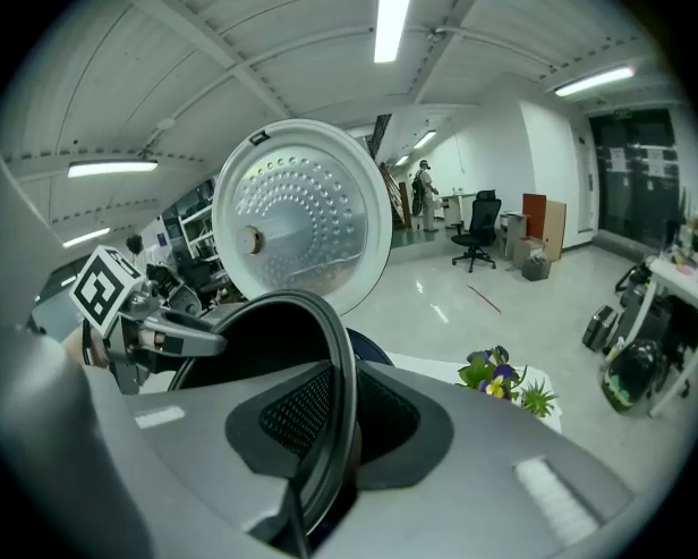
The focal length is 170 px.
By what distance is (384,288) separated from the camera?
2354mm

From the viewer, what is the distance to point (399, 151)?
4237 mm

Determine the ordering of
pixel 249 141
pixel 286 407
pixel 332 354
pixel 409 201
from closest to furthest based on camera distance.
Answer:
pixel 286 407 < pixel 332 354 < pixel 249 141 < pixel 409 201

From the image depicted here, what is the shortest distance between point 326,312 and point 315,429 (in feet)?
0.251

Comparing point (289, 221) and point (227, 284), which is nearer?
point (289, 221)

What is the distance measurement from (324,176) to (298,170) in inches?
1.37

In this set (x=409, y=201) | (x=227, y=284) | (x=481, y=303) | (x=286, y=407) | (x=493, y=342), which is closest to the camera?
(x=286, y=407)

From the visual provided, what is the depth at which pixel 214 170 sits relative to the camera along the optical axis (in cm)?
247.2

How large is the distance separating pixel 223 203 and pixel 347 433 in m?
0.303

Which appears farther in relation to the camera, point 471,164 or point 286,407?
point 471,164

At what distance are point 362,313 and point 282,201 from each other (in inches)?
72.76

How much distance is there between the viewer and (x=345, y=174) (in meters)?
0.169

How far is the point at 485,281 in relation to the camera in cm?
183.5

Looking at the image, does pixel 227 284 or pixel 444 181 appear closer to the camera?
pixel 227 284

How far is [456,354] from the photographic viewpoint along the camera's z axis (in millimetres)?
1150

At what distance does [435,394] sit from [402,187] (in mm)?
5070

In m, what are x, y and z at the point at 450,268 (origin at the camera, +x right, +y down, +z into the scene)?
(1.527, -0.170, 2.377)

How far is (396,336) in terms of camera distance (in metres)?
1.510

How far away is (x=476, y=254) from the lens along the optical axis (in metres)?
2.269

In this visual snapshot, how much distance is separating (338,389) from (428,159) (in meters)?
5.303

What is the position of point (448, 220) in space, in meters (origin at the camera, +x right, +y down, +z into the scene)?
(2.263, -1.341, 3.505)

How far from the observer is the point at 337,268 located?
21.4cm

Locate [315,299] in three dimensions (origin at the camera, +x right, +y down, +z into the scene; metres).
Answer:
(-0.026, 0.016, 0.133)
